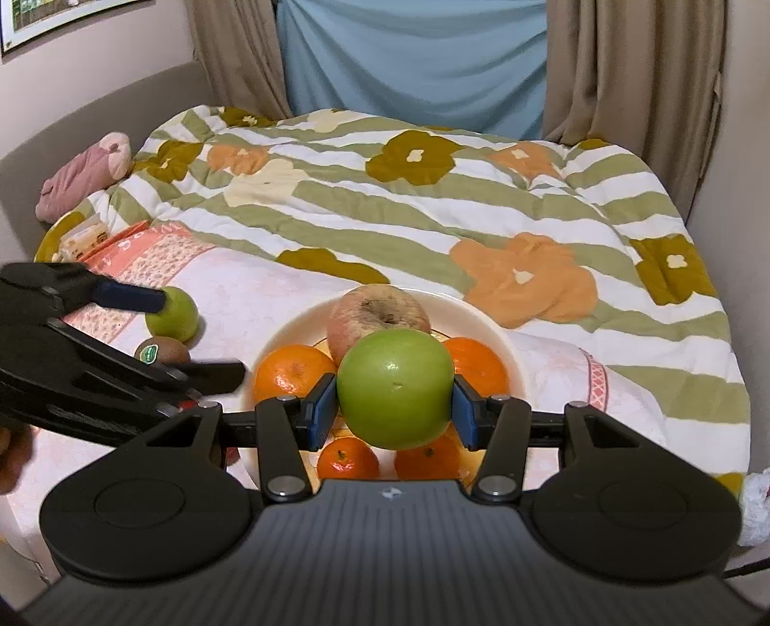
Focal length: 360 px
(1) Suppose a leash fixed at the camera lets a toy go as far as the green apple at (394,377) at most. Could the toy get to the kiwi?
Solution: no
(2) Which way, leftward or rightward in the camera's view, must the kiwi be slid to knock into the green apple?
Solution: rightward
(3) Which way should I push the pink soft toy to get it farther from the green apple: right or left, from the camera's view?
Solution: left
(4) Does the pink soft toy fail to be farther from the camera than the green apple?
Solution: no
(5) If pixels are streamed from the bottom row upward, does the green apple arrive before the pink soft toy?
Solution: yes
